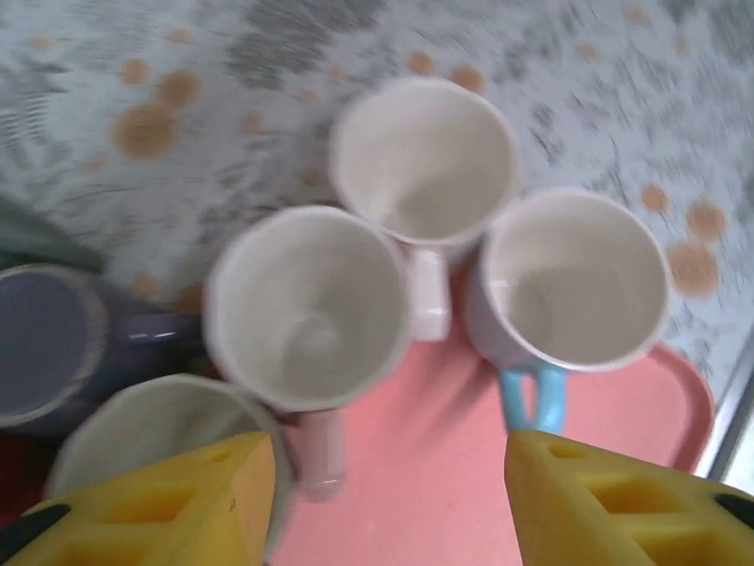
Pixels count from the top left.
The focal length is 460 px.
Is the cream mug seen at <308, 323> out of reach for the gripper fingertips if they can only go 50 cm in a straight line? Yes or no?
no
Quick check: is the blue mug seen at <569, 288> to the right of the end effector? Yes or no?
yes
